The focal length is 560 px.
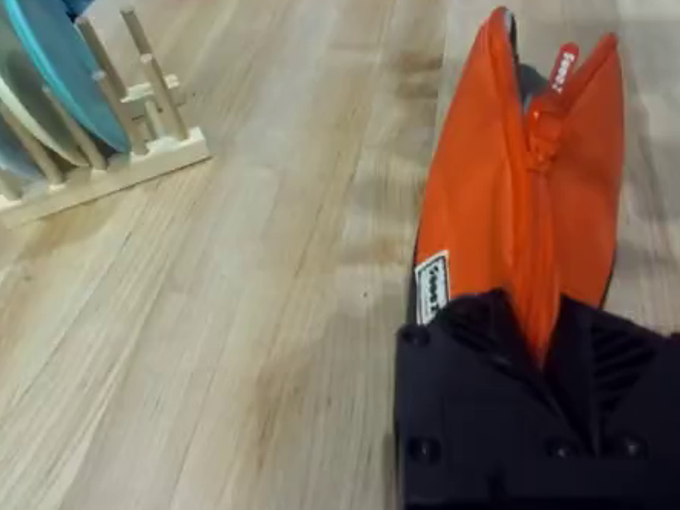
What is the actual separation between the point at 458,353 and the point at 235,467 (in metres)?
0.14

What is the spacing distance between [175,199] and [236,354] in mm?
120

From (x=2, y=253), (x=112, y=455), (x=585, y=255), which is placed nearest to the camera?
(x=585, y=255)

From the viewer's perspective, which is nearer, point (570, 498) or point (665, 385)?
point (570, 498)

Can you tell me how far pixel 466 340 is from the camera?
0.501 feet

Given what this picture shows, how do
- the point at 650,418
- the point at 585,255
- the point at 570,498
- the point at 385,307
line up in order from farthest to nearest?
the point at 385,307, the point at 585,255, the point at 650,418, the point at 570,498

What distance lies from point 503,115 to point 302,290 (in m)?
0.14

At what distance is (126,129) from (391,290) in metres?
0.18

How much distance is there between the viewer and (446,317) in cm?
16.5

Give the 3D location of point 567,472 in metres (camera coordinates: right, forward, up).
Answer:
(0.041, 0.098, -0.040)

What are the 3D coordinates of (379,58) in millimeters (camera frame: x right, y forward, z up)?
(30, 422, 148)

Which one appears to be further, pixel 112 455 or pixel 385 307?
pixel 385 307

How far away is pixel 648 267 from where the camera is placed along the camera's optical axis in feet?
0.93

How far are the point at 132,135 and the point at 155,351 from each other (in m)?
0.14

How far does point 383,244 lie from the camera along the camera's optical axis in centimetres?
31.1

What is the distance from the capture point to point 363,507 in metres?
0.23

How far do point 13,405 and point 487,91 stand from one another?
259mm

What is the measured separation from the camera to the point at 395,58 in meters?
0.42

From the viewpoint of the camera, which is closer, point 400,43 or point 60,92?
point 60,92

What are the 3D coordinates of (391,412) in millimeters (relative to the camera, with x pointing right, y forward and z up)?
(23, 251, -71)

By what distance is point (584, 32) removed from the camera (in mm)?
419

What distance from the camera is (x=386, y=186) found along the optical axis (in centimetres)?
33.9

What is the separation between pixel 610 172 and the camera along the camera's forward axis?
0.23m
